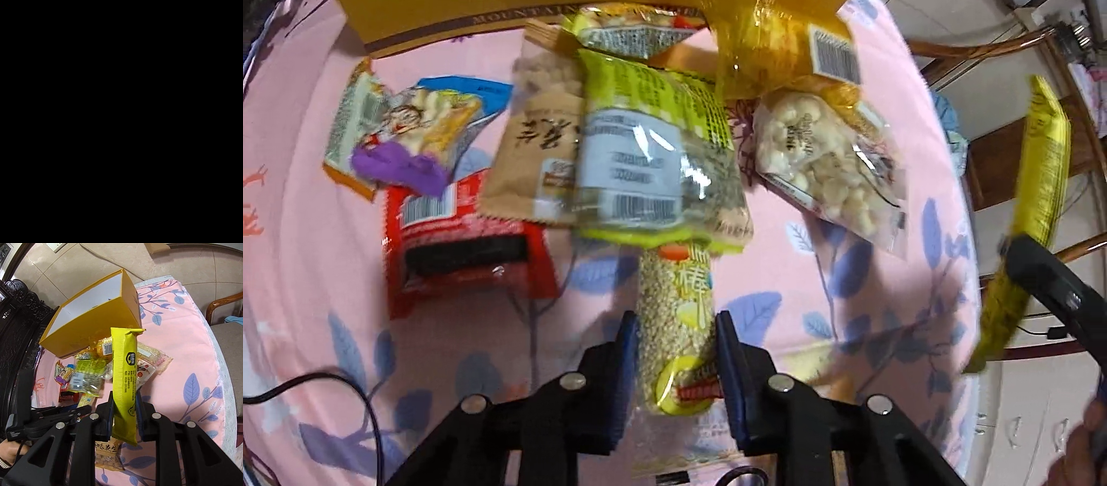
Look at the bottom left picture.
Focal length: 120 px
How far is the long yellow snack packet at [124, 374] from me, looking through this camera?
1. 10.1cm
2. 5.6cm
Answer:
1
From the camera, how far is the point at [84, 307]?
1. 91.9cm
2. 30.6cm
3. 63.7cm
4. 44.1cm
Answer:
4
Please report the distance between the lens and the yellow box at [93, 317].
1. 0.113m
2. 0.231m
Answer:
2
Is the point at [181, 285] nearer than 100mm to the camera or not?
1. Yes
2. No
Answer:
2
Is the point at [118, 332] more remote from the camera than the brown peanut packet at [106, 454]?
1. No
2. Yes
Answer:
1
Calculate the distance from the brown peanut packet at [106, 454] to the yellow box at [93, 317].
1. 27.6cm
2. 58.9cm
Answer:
1
